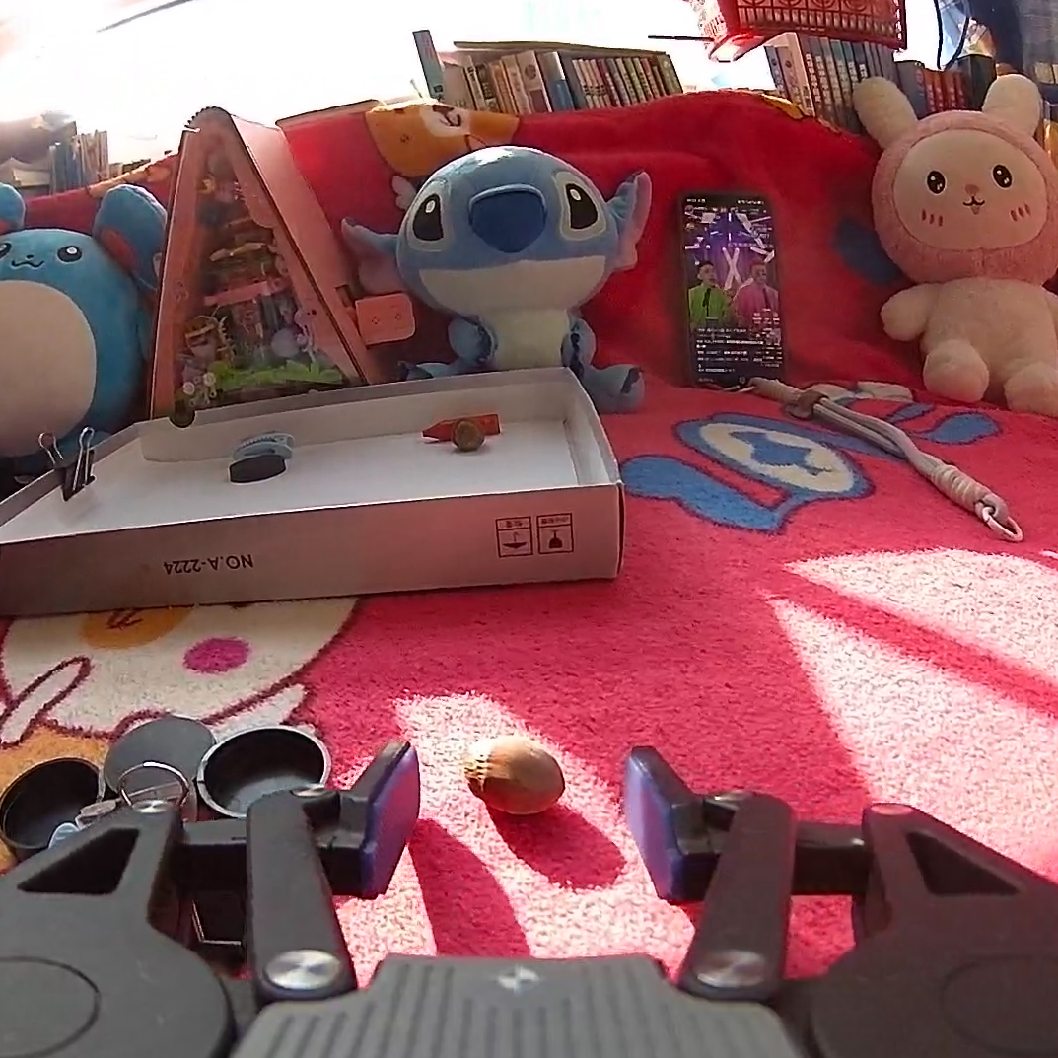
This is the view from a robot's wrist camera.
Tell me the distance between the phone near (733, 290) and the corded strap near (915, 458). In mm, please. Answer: 247
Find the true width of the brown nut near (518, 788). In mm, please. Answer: 21
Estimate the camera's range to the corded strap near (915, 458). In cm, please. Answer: 33.2
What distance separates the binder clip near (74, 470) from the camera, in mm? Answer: 367
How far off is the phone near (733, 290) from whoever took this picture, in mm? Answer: 516
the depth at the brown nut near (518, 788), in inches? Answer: 6.0
